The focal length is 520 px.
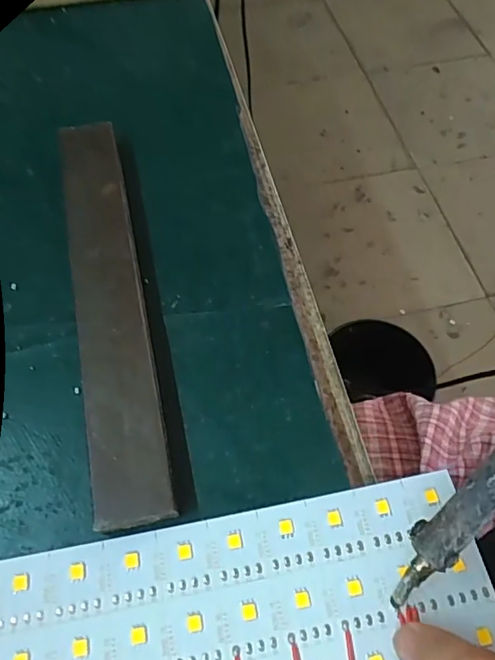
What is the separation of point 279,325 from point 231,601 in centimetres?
11.5

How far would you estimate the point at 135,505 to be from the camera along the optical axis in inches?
7.36

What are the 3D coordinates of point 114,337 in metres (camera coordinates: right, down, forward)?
(-0.056, 0.003, 0.219)

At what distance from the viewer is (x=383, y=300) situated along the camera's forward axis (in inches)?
46.70

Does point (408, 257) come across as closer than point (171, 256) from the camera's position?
No

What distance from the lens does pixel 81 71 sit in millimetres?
313

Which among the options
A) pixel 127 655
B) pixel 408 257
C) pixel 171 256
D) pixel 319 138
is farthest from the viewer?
pixel 319 138

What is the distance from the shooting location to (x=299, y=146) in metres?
1.405

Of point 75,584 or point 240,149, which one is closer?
point 75,584

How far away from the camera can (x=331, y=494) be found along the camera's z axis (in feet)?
0.665

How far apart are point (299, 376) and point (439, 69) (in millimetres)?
1670

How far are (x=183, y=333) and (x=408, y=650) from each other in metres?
0.148

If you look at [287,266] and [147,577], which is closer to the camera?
[147,577]

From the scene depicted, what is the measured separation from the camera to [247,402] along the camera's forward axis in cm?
22.2

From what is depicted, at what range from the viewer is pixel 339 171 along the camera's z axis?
1370mm

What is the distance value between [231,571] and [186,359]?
0.089 meters

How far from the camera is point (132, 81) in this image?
0.319 m

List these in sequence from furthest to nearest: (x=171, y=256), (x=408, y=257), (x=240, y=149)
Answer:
(x=408, y=257) > (x=240, y=149) > (x=171, y=256)

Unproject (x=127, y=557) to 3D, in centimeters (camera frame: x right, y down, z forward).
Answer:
(-4.4, 8.3, 18.9)

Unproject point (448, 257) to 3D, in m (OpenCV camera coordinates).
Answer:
(0.487, -0.177, 1.257)

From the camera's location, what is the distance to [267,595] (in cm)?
18.6
